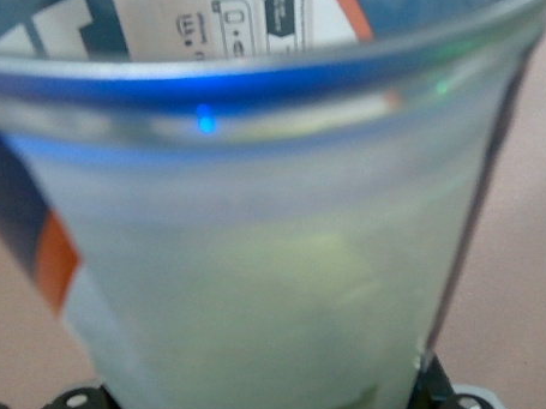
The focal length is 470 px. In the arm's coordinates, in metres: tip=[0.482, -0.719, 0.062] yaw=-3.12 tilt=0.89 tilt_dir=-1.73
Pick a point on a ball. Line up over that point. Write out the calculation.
Ball: pixel (312, 307)
Where the gripper would land: (286, 366)
Error right in the image ~ -0.008 m, ignoring height (the point only appears right of the landing spot because of the viewpoint)
Error up in the image ~ -0.024 m, ignoring height (the point only appears above the landing spot because of the viewpoint)
Image right, in the arm's axes = (cos(yaw), sin(yaw)) = (cos(-3.12), sin(-3.12)) = (-1.000, -0.022)
Image up, in the arm's axes = (-sin(yaw), cos(yaw)) = (0.022, -1.000)
Move = error right * image right + error up * image up = -0.008 * (-1.000, -0.022) + (-0.024) * (0.022, -1.000) = (0.007, 0.024) m
New position = tip + move = (0.482, -0.719) + (0.007, 0.024) = (0.489, -0.695) m
Length of the move = sqrt(0.007**2 + 0.024**2) = 0.025 m
Lined up already (within 0.02 m)? 0.025 >= 0.02, so no
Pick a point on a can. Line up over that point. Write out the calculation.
Can: pixel (277, 259)
Where the gripper would land: (286, 366)
Error right in the image ~ -0.015 m
Error up in the image ~ -0.020 m, ignoring height (the point only appears above the landing spot because of the viewpoint)
Image right, in the arm's axes = (cos(yaw), sin(yaw)) = (cos(-3.12), sin(-3.12)) = (-1.000, -0.022)
Image up, in the arm's axes = (-sin(yaw), cos(yaw)) = (0.022, -1.000)
Move = error right * image right + error up * image up = -0.015 * (-1.000, -0.022) + (-0.020) * (0.022, -1.000) = (0.015, 0.020) m
New position = tip + move = (0.482, -0.719) + (0.015, 0.020) = (0.497, -0.699) m
Length of the move = sqrt(0.015**2 + 0.020**2) = 0.025 m
Lined up already (within 0.02 m)? 0.025 >= 0.02, so no
